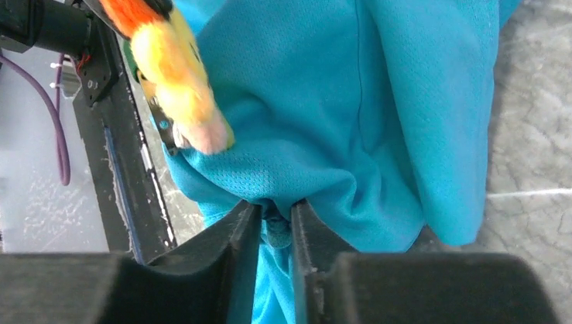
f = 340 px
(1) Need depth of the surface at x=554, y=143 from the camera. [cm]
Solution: ~16.4 cm
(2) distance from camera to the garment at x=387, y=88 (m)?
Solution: ~0.164 m
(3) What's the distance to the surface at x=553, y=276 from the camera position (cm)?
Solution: ~16.3 cm
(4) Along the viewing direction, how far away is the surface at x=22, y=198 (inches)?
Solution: ~23.4 in
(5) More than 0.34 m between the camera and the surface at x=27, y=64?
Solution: yes
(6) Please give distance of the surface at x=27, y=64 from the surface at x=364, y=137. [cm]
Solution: ~69.7 cm
